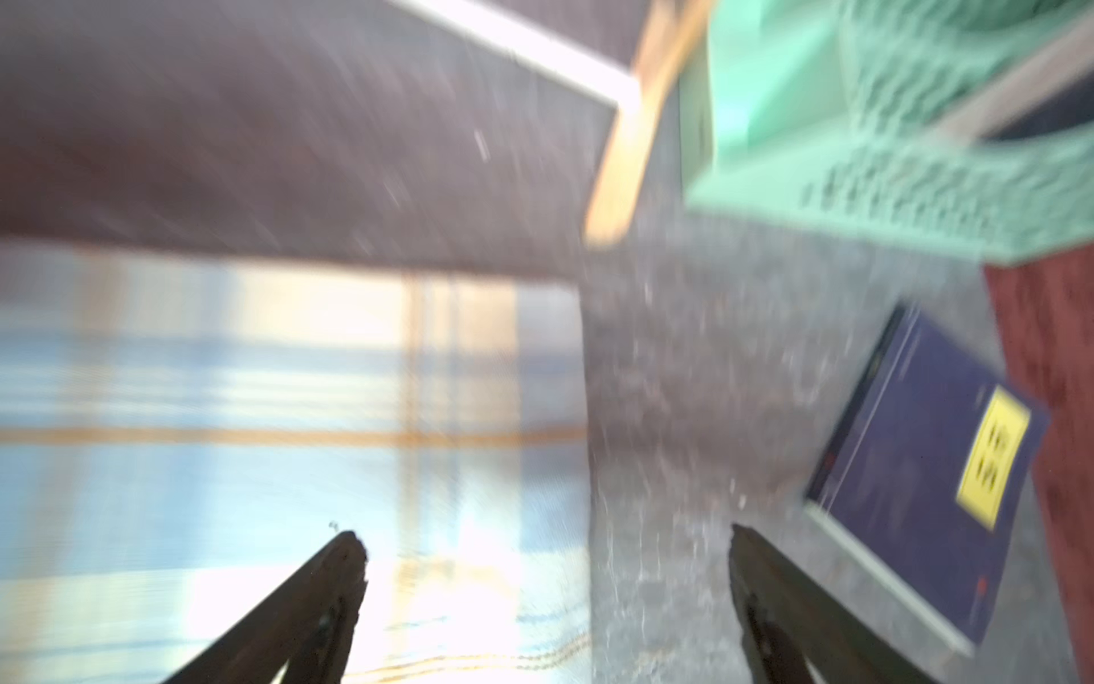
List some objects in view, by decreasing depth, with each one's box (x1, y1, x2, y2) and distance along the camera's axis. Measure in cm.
- wooden stick: [585, 0, 717, 247]; 28.9 cm
- white rod: [387, 0, 641, 108]; 28.7 cm
- dark blue book: [806, 305, 1049, 655]; 27.0 cm
- mint green plastic basket: [681, 0, 1094, 264]; 25.9 cm
- plaid cloth: [0, 242, 591, 684]; 18.9 cm

